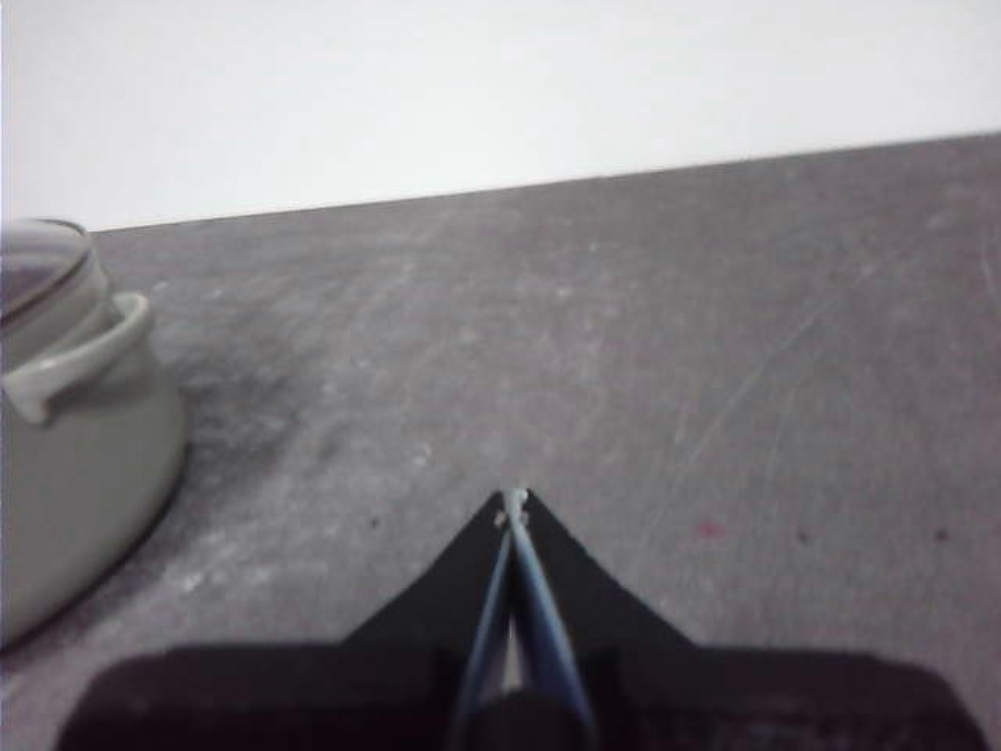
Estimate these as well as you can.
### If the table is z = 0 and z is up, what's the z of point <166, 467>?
3.3 centimetres

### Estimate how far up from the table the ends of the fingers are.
14.1 centimetres

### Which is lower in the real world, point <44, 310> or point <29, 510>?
point <29, 510>

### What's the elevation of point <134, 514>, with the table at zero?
3.1 centimetres

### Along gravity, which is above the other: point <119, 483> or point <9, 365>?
point <9, 365>

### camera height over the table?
23.3 centimetres

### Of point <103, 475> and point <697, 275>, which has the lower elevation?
point <697, 275>

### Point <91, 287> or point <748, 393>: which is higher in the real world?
point <91, 287>

